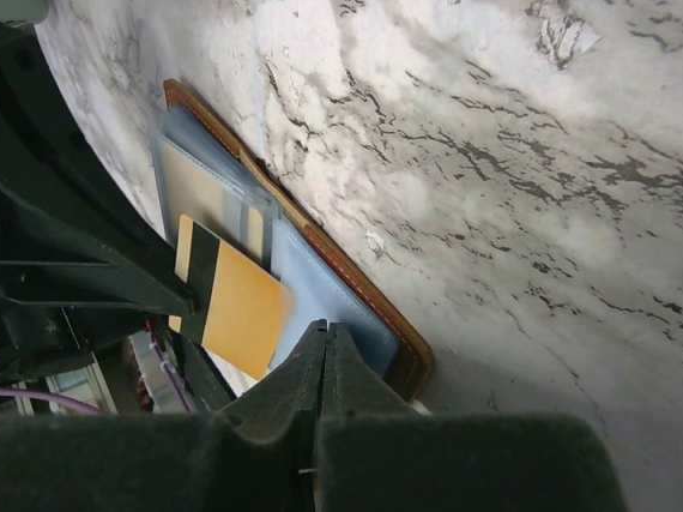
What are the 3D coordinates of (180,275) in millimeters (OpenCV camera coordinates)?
(-70, 8, 205)

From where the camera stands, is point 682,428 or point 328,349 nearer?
point 682,428

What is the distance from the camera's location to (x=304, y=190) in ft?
0.486

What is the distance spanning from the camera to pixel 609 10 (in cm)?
6.3

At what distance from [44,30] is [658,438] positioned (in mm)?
566

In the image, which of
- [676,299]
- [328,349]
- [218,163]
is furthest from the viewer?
[218,163]

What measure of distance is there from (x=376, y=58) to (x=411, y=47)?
0.011 metres

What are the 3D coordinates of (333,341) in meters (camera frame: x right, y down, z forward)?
(-0.002, 0.023, 0.125)

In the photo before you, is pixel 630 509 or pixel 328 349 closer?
pixel 630 509

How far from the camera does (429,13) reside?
8.7cm

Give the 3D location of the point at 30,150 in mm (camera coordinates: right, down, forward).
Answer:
(-118, -40, 179)

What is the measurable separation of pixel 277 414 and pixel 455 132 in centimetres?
6.2

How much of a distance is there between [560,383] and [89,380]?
2916 mm

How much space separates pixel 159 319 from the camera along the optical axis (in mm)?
467

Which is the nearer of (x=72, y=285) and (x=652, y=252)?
(x=652, y=252)

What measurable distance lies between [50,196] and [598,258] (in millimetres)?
183

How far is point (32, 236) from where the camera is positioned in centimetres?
19.3

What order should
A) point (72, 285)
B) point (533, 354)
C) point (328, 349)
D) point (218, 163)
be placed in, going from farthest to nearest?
1. point (72, 285)
2. point (218, 163)
3. point (328, 349)
4. point (533, 354)

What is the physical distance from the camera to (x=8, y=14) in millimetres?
359

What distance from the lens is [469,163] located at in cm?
9.1

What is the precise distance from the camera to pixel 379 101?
0.348 feet

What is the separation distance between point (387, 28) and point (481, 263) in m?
0.052

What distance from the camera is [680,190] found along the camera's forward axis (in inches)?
2.47
